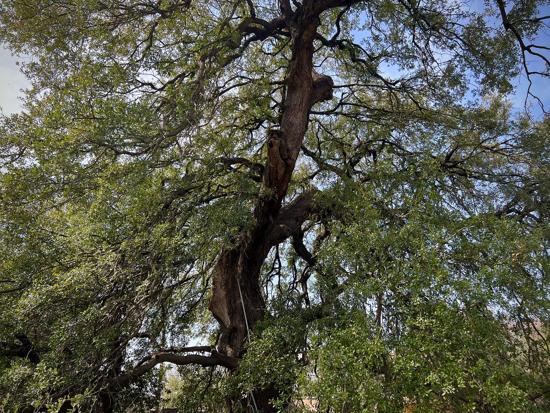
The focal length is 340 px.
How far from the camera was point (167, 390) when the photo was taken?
5004 mm

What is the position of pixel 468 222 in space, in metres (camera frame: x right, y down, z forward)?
(1.99, 0.17, 3.50)

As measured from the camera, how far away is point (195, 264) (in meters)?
4.68

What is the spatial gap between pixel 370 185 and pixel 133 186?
2.91 meters

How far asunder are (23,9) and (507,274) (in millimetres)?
6186

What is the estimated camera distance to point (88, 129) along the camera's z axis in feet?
12.5

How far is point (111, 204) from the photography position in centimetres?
423

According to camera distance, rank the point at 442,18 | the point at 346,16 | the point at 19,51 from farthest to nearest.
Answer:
the point at 346,16 > the point at 442,18 > the point at 19,51

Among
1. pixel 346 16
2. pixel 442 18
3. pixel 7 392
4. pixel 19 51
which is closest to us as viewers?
pixel 7 392

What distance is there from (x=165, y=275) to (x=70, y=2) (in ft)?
12.3

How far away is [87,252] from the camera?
164 inches

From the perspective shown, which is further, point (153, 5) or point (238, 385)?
point (153, 5)

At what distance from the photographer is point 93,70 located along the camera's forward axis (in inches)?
168

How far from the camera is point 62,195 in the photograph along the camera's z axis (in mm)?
3869

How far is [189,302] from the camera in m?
5.54

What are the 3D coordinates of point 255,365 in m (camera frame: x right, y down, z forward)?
(-0.21, 1.68, 3.60)

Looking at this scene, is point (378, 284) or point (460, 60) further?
point (460, 60)

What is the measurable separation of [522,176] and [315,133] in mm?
3891

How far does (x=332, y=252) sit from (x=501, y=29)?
14.3 feet

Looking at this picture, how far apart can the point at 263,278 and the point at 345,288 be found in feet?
10.4

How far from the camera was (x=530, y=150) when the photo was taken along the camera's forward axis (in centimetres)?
492

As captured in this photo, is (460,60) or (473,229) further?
(460,60)

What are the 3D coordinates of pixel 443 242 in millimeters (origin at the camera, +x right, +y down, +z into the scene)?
(1651, 357, 3330)
